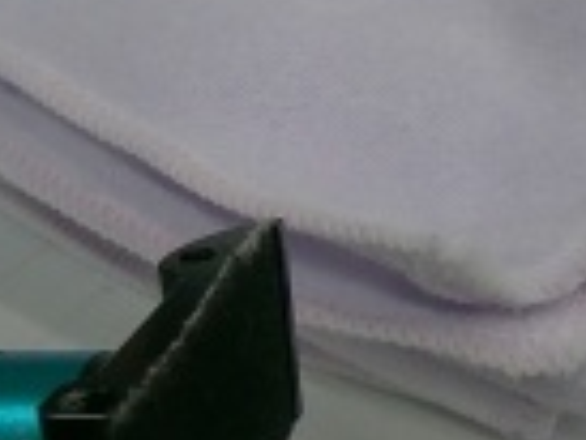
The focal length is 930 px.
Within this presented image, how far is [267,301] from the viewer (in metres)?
0.095

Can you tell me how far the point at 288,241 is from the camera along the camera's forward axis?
0.151 m

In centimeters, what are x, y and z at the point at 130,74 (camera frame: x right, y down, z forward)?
(-2.7, -2.5, 17.5)

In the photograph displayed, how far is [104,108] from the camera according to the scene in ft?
0.549

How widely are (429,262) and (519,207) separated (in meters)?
0.021

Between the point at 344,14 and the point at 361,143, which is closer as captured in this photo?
the point at 361,143

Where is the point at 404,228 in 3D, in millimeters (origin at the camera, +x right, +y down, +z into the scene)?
(17, 1, 138)

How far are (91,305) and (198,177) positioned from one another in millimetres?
52

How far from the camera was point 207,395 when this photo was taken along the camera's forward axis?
8.2 cm

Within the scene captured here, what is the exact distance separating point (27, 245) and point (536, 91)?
0.112 m

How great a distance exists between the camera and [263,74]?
0.175 metres

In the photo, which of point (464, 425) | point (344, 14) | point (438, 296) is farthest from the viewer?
point (344, 14)

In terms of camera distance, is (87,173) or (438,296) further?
(87,173)

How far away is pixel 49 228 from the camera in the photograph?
20.1cm

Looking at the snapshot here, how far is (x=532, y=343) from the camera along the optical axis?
0.433 feet

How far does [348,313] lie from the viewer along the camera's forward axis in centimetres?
14.6

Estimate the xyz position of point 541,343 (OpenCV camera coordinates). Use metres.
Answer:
(0.036, 0.018, 0.132)

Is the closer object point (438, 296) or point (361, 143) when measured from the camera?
point (438, 296)

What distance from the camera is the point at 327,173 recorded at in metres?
0.156

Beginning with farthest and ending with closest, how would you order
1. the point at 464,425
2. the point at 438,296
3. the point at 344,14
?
the point at 344,14, the point at 464,425, the point at 438,296

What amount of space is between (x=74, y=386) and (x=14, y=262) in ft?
0.457
